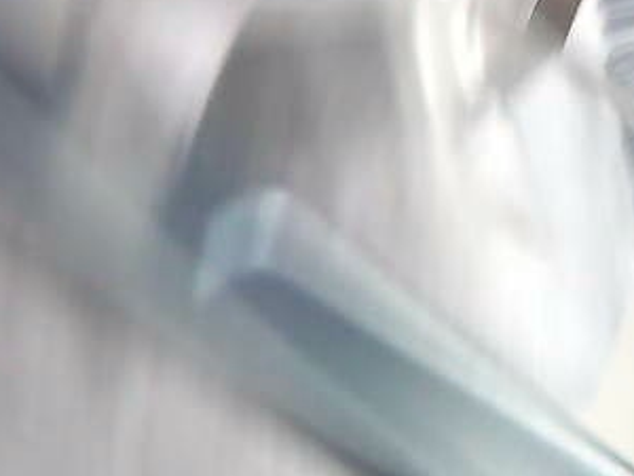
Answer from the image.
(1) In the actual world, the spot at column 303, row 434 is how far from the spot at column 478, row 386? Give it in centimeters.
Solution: 2.2cm
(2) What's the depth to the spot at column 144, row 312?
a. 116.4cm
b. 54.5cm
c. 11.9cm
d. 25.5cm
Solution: d
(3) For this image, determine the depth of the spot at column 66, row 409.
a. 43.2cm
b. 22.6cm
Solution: b
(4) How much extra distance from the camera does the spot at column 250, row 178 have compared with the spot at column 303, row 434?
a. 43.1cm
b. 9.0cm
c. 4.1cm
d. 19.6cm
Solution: d
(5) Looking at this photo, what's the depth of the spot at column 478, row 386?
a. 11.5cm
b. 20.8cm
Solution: a
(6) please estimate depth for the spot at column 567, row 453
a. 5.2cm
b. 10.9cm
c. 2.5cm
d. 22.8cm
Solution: b
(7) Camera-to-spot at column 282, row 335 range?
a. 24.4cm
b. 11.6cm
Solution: b
